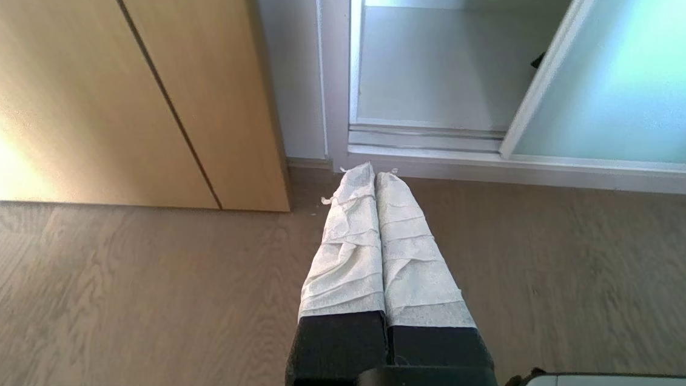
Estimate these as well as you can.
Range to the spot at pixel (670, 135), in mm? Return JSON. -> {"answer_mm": 787}
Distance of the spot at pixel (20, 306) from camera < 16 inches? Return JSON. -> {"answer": false}
